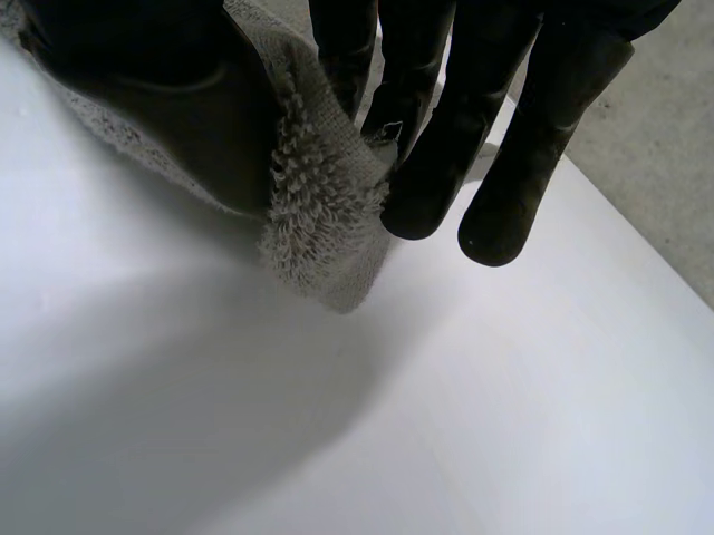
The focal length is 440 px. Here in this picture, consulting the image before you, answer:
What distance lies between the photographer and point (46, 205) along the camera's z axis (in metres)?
0.162

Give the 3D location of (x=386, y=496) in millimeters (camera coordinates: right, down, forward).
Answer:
(13, 89, 166)

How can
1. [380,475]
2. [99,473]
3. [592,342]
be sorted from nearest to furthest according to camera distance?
[99,473] < [380,475] < [592,342]

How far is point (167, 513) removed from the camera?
13.1cm

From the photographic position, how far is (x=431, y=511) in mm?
172

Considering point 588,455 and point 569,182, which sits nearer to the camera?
point 588,455

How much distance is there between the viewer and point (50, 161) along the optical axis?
0.174m

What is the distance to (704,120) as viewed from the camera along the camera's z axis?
1.687 feet

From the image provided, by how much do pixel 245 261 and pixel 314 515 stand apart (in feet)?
0.338

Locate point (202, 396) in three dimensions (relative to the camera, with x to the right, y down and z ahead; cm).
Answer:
(-5.2, 4.6, 15.3)

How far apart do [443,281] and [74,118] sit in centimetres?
20.3

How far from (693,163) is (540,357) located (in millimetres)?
439

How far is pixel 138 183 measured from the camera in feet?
0.614

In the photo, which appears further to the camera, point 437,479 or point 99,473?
point 437,479

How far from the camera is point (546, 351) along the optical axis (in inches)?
10.76

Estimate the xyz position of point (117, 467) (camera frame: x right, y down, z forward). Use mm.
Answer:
(-71, 62, 132)

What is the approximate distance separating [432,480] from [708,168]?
561 millimetres

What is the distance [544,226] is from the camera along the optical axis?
40.4 cm

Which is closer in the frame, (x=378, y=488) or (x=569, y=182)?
(x=378, y=488)

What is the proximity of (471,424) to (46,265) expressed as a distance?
188 mm

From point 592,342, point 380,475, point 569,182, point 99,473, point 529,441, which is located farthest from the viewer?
point 569,182

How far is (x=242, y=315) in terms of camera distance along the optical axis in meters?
0.177

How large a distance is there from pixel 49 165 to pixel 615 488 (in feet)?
1.030
